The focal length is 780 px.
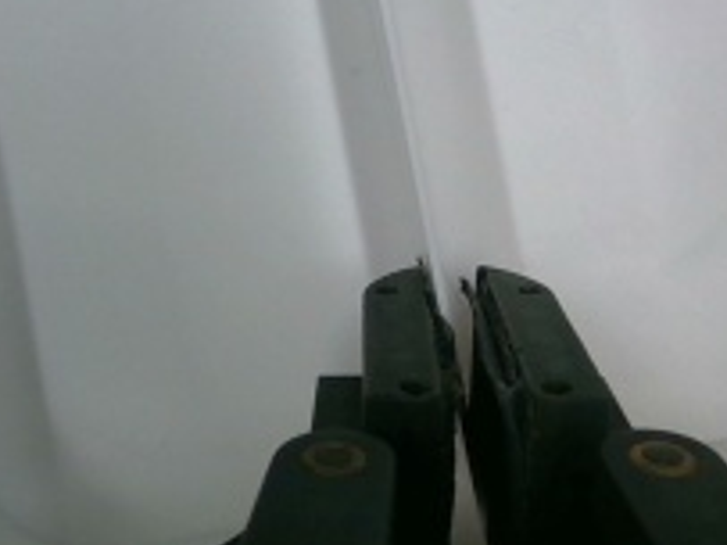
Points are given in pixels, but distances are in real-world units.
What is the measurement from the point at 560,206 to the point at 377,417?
0.306 ft

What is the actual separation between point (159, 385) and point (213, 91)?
6.3 centimetres

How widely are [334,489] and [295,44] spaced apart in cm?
11.6

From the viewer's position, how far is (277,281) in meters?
0.163

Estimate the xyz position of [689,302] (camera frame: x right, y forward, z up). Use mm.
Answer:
(67, 158, -6)

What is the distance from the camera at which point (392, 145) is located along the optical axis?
0.521ft

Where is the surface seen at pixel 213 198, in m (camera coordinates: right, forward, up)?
(-0.031, 0.163, 0.015)

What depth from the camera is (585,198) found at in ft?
0.520

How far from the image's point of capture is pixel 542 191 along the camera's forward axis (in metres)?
0.159

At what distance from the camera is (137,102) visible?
16.4cm

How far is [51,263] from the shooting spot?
0.166 m

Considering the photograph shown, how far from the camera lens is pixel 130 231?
0.165 meters

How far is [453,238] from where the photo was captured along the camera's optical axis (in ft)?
0.517

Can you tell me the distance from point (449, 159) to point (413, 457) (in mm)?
90

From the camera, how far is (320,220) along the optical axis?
16.2 centimetres

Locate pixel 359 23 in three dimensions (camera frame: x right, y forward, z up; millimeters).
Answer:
(-1, 160, 51)

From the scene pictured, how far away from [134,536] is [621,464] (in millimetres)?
128

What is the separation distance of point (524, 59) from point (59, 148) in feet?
0.323
